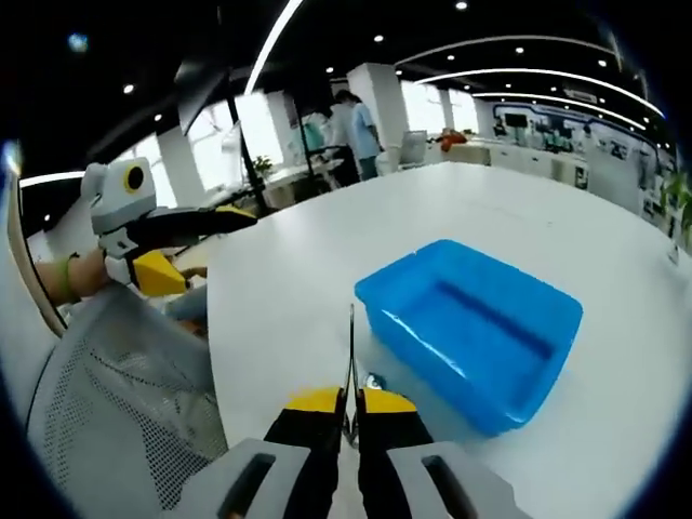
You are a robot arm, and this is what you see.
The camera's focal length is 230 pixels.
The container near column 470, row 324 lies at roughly 19 cm from the camera.
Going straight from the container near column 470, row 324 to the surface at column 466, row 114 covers 681 cm.
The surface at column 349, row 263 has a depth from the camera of 34 cm.
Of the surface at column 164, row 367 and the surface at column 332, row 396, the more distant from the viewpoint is the surface at column 164, row 367.
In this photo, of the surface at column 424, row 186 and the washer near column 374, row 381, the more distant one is the surface at column 424, row 186.
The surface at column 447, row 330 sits 19 cm from the camera.
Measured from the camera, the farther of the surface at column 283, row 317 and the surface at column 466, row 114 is the surface at column 466, row 114.
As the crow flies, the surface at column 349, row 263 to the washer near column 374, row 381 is 20 cm.
